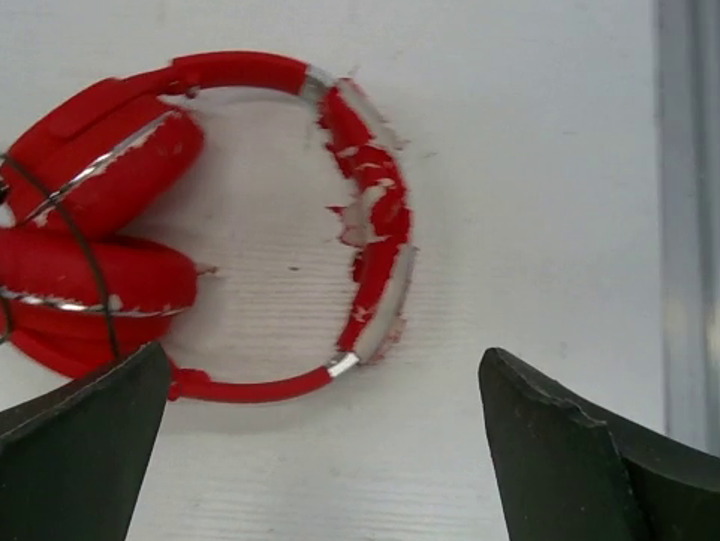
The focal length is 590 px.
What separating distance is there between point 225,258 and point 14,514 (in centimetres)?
22.0

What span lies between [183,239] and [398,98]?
134mm

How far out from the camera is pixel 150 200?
9.42 inches

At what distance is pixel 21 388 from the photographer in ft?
0.919

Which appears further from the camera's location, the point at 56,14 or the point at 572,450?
the point at 56,14

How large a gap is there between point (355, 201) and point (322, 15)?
0.340 feet

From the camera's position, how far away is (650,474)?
72 millimetres

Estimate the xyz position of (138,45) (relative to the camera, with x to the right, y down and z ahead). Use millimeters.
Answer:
(-117, -118, 310)

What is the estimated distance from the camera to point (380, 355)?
0.948 feet

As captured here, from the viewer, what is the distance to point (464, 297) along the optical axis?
0.980 feet

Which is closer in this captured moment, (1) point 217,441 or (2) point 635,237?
(1) point 217,441

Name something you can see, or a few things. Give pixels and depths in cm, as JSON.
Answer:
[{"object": "flaking headband", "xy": [370, 213], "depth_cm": 27.7}]

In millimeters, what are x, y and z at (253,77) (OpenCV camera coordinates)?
(-52, -94, 287)

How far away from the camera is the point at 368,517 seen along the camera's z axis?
27.9cm

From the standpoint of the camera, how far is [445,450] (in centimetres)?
28.6

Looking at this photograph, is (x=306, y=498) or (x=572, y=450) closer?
(x=572, y=450)

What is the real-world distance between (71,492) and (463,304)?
0.227 m

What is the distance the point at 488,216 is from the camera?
0.306 metres
